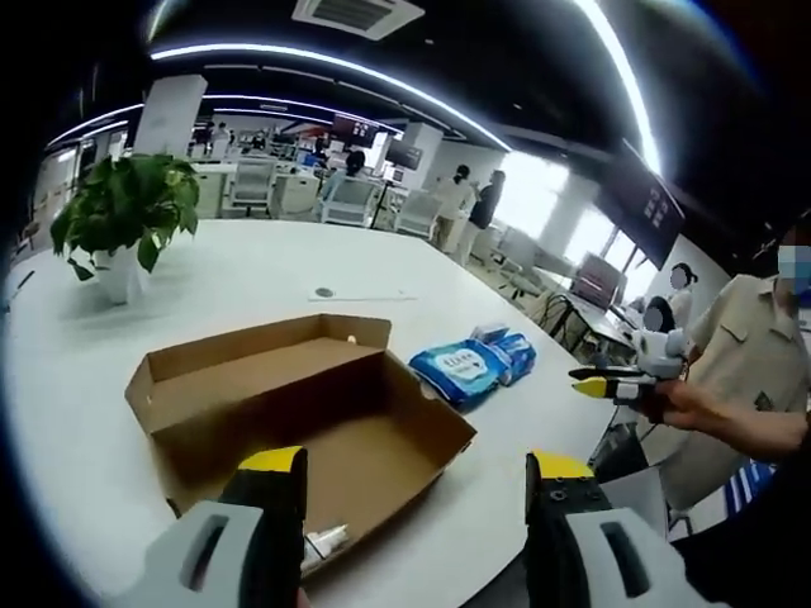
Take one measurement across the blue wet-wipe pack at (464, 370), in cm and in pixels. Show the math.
Physical size ≈ 11.8 cm
Opposite edges: (439, 347), (488, 392)
Size in the image = √((488 - 439)² + (392 - 347)²) = 67 px
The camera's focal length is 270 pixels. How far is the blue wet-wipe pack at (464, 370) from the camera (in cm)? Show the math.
Depth = focal length · physical size / size in the image = 270 · 11.8 / 67 = 47.6 cm
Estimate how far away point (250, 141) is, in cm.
392.8
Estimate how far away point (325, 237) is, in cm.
86.9
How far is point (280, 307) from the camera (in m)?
0.471
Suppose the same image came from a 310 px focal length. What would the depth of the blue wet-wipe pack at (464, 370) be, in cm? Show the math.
Depth = focal length · physical size / size in the image = 310 · 11.8 / 67 = 54.6 cm
